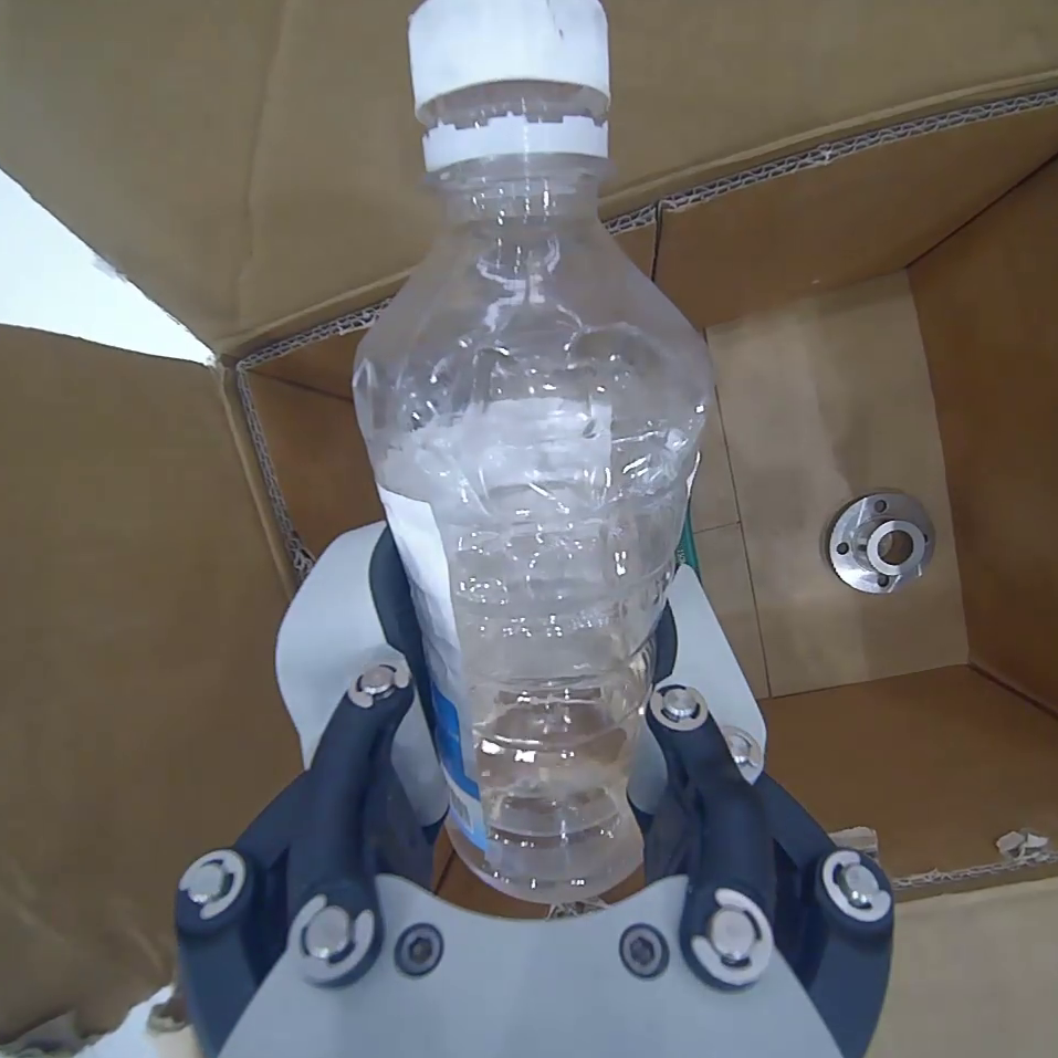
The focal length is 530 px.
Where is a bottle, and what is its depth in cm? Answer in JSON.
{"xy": [534, 391], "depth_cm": 7.8}
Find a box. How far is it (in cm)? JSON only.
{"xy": [961, 242], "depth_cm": 22.3}
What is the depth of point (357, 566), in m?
0.11
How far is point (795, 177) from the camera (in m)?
0.15
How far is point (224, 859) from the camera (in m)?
0.07
